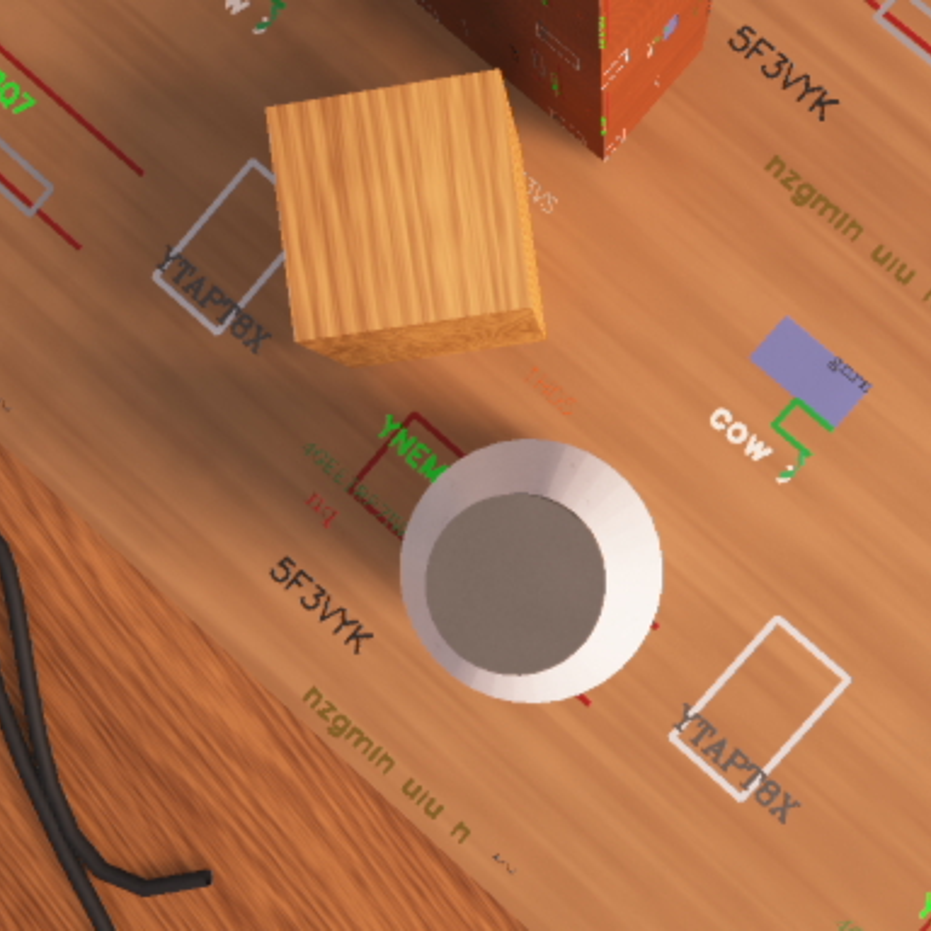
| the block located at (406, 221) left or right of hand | Left |
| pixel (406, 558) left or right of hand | Left |
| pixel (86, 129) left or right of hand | Left |
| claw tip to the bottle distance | 9.0 cm |
